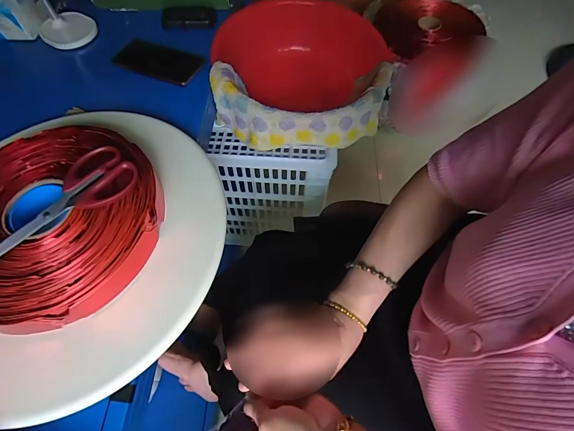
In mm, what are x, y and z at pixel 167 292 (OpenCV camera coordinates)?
(-138, 87, 380)

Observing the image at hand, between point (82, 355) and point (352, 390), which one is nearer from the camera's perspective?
point (82, 355)

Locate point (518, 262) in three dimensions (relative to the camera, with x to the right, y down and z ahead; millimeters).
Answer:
(157, 31, 240)

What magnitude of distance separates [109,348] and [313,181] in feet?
1.494

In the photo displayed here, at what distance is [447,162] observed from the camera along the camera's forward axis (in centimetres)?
35.7

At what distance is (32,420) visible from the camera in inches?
12.47

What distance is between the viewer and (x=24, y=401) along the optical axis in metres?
0.318

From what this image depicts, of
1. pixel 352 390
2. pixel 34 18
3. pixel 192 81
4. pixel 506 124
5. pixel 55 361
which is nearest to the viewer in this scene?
pixel 506 124

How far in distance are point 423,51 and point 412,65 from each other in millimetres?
49

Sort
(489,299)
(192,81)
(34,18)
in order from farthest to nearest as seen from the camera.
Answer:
(34,18), (192,81), (489,299)

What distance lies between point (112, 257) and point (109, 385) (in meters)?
0.127

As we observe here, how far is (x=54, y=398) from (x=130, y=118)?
0.379m

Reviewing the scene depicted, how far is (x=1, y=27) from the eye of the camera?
615mm

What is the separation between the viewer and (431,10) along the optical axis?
1.131m

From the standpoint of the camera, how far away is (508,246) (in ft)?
0.817

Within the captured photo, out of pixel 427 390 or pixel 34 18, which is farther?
pixel 34 18

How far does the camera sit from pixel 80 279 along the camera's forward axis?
34.0cm

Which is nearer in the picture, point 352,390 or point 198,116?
point 352,390

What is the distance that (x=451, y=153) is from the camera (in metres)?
0.355

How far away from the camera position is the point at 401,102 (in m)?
1.243

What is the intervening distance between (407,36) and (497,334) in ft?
3.642

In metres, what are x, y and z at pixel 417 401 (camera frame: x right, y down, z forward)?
(0.163, 0.232, 0.445)

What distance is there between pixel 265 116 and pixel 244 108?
41mm
